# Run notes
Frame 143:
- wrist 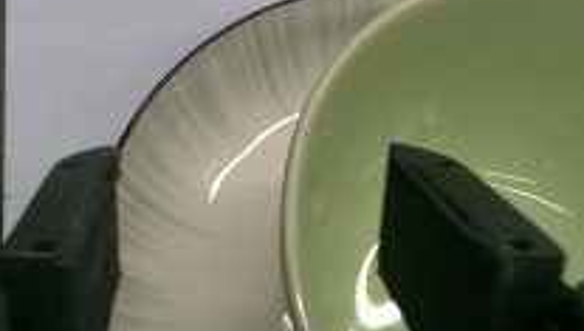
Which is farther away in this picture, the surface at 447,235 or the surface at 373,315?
surface at 373,315
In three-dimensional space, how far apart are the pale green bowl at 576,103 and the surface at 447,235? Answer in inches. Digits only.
3.4
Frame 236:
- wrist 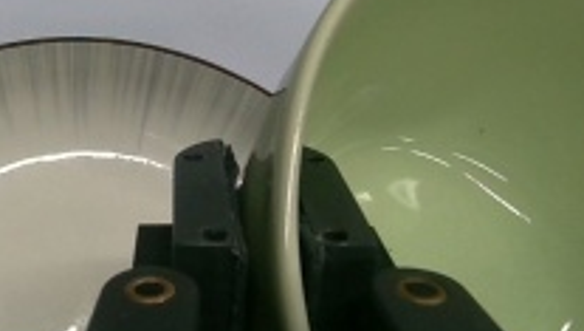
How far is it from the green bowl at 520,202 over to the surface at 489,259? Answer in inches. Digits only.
0.6
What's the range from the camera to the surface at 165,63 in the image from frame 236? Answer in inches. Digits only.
7.3
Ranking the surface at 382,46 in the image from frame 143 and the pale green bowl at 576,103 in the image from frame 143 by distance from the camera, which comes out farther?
pale green bowl at 576,103 in the image from frame 143
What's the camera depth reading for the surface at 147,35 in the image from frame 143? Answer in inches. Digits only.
7.9
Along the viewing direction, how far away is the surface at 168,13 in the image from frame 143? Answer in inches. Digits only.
8.2
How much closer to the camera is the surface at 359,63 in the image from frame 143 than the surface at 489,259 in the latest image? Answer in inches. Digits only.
1.2
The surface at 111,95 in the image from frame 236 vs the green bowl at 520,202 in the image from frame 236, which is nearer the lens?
green bowl at 520,202 in the image from frame 236
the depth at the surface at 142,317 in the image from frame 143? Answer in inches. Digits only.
5.6
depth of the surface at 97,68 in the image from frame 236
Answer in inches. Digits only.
7.0
